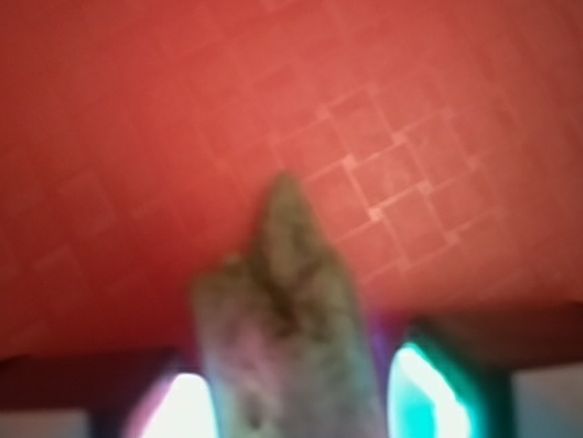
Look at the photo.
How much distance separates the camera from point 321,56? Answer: around 6.1 cm
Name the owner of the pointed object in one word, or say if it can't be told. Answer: Unknown
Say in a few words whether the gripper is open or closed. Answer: Partly open, around an object
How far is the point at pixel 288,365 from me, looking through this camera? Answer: around 6.1 cm
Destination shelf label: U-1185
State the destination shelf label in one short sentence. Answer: The destination shelf label is U-1185.
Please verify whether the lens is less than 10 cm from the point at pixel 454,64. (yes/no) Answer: yes
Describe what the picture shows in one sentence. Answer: A blurry, brownish-grey object with a pointed tip sits between the gripper's fingers, in front of a red surface with a woven-looking pattern.
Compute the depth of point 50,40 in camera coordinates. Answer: around 6.1 cm
